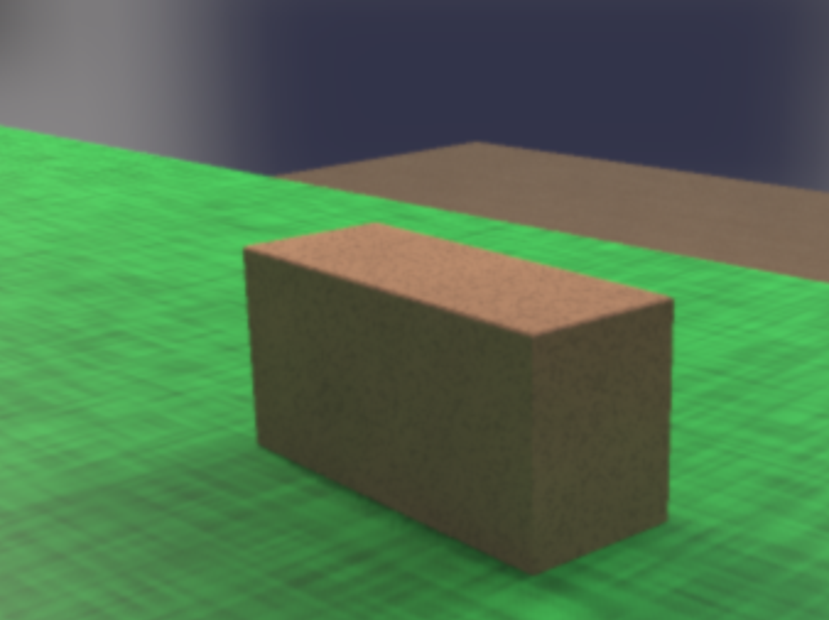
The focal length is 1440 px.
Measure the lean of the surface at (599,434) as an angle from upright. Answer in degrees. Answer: About 0°
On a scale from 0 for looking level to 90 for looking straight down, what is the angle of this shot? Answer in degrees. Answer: About 15°
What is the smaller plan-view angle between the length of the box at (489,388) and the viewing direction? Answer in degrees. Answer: About 37°
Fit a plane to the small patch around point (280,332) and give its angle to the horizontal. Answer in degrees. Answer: About 90°
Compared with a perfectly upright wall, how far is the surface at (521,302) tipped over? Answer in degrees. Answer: About 90°
